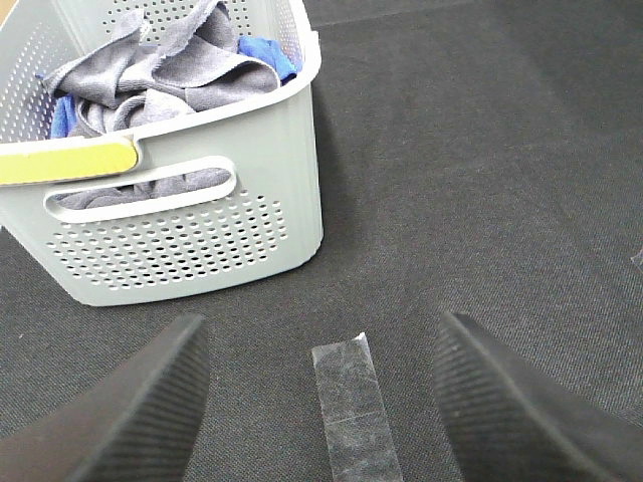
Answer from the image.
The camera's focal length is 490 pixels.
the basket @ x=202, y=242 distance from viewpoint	376mm
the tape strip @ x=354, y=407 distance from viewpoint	356mm
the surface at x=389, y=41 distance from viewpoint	674mm
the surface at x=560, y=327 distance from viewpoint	381mm
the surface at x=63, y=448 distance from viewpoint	66mm
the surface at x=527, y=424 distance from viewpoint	75mm
